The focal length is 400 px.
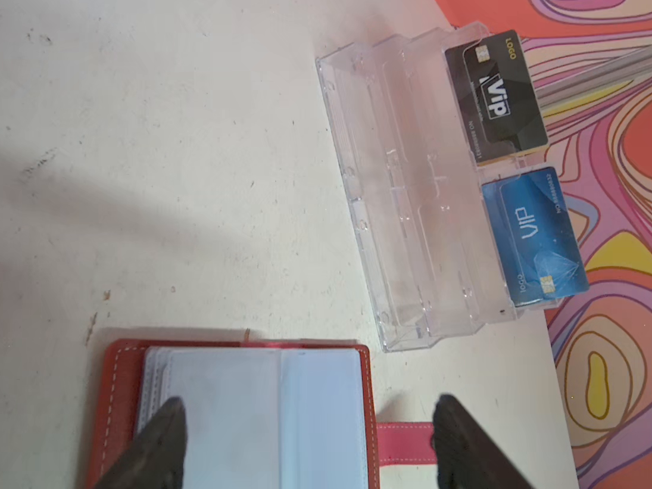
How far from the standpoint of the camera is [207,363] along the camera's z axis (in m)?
0.156

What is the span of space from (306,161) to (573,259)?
0.676 feet

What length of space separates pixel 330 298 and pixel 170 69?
146mm

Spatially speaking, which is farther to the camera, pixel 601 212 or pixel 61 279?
pixel 601 212

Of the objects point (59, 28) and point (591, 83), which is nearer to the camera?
point (59, 28)

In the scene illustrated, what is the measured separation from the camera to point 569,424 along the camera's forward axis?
0.721m

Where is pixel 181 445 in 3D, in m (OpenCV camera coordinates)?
(-0.033, 0.042, 0.095)

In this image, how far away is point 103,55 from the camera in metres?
0.151

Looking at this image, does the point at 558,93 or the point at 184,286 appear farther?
the point at 558,93

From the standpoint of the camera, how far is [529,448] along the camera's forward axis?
49.2cm

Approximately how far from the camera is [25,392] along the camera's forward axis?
120 millimetres

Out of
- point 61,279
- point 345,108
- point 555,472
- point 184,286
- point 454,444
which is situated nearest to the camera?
point 454,444

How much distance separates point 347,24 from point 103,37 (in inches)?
9.18

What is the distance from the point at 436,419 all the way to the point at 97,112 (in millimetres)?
150

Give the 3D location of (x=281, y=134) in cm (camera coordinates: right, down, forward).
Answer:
(-2.7, -6.2, 23.3)

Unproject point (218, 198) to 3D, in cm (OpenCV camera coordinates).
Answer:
(-5.1, -2.1, 18.8)

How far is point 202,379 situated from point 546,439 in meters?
0.553

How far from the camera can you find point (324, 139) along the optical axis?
271 millimetres

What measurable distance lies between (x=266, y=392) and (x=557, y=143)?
84.5 cm

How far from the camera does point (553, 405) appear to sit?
619mm

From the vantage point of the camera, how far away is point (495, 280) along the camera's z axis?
0.299 m

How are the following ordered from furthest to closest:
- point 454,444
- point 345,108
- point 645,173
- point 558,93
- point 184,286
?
point 558,93, point 645,173, point 345,108, point 184,286, point 454,444

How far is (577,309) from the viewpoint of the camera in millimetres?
739
